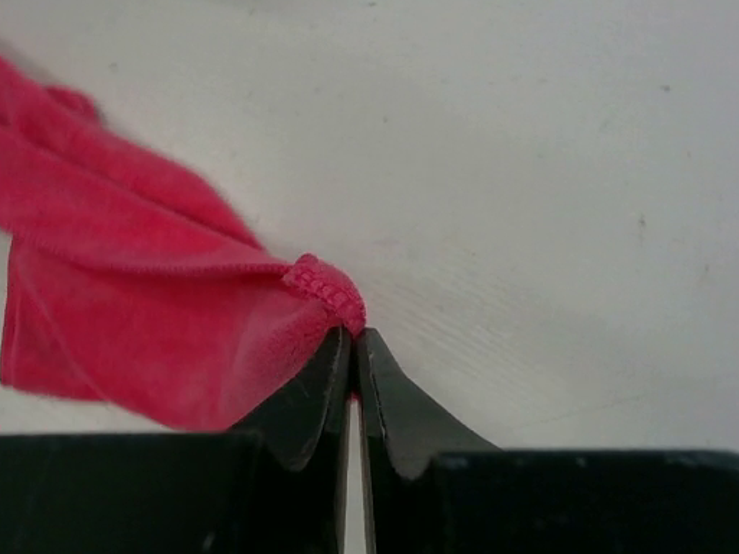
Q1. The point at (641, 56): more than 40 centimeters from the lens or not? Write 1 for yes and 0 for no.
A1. 0

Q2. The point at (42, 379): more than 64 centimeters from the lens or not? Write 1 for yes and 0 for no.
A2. 0

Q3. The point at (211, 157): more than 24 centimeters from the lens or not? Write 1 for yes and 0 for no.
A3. 1

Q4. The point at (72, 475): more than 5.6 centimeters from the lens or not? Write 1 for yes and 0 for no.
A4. 0

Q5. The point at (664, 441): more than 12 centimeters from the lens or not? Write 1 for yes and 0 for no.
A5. 1

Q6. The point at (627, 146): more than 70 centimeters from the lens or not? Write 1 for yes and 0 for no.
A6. 0

